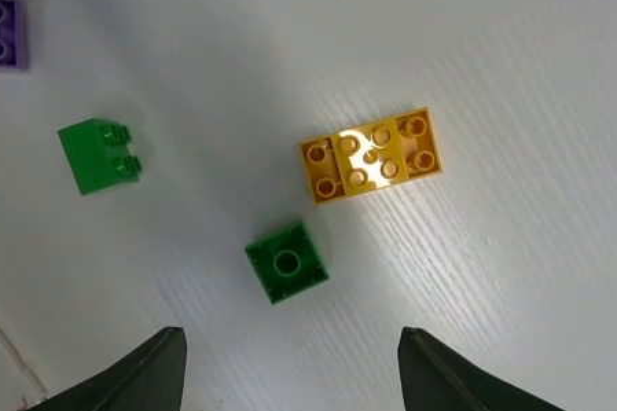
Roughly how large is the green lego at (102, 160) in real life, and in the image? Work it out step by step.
Real span ≈ 3.1 cm
Endpoints: (88, 119), (111, 184)
Span in pixels = √((111 - 88)² + (184 - 119)²) = 69 px
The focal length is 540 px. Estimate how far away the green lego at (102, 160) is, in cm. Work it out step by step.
Depth = focal length · real span / span in pixels = 540 · 3.1 / 69 = 24.3 cm
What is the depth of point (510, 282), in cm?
28.2
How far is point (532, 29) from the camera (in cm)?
26.0
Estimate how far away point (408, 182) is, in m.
0.275
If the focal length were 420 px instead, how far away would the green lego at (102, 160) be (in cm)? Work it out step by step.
Depth = focal length · real span / span in pixels = 420 · 3.1 / 69 = 18.9 cm
